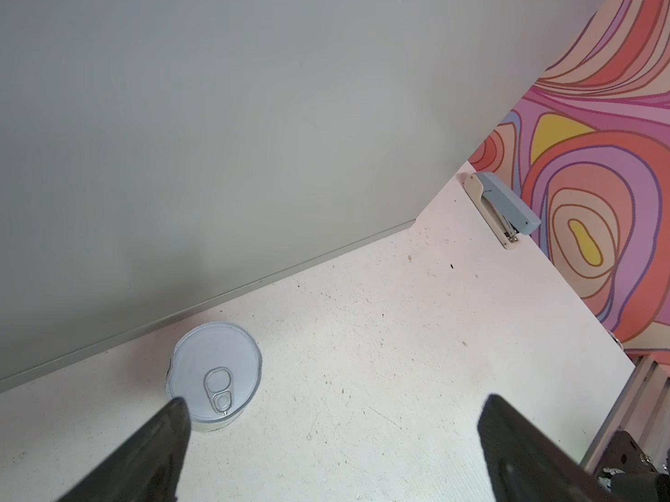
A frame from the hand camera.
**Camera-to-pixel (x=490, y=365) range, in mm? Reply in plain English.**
431 mm.

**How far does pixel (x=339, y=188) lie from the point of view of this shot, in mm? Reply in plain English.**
Somewhere near 276 mm.

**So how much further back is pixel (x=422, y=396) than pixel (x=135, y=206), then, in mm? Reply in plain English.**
About 205 mm.

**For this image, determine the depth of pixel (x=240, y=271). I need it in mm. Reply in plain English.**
307 mm or so.

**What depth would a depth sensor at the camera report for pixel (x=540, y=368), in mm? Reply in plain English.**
I'd estimate 462 mm.

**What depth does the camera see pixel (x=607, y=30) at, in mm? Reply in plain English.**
It's roughly 494 mm from the lens.

